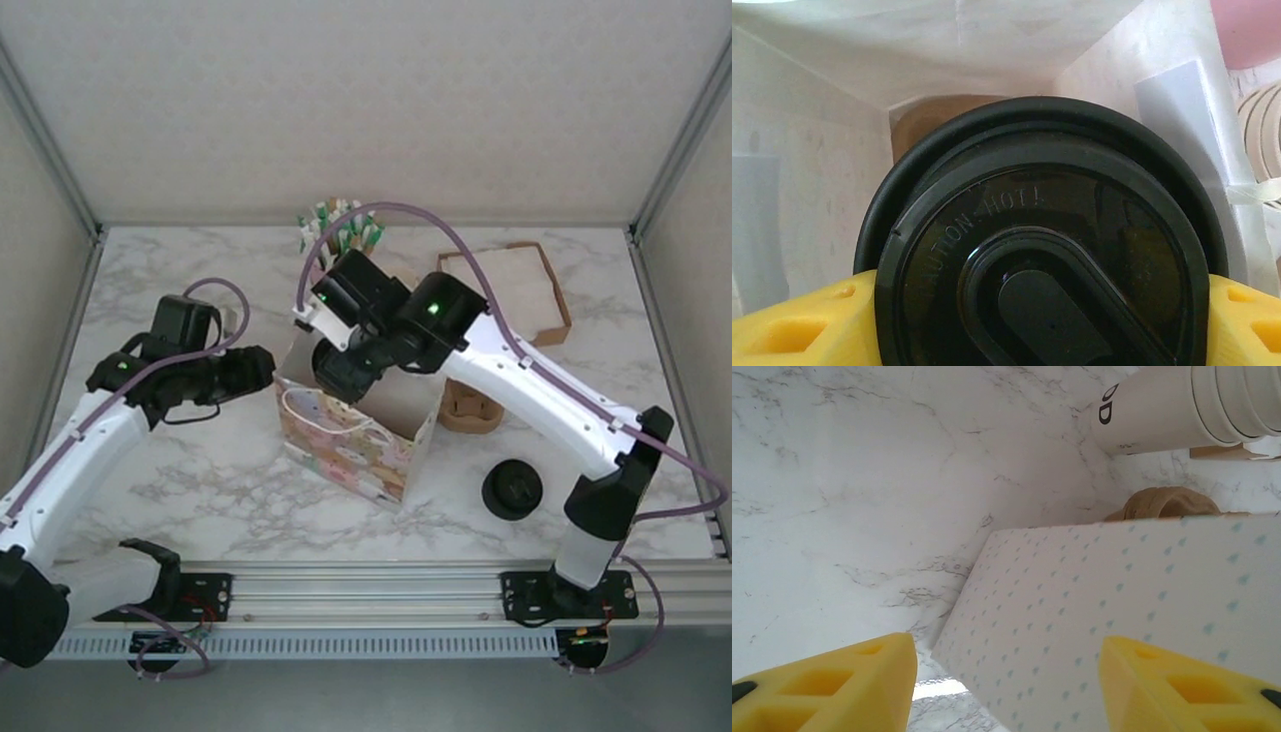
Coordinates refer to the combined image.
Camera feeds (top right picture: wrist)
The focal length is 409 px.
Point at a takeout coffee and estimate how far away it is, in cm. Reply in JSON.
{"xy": [1038, 272], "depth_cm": 8.1}
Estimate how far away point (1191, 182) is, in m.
0.093
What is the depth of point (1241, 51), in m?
0.349
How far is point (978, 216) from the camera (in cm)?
8.3
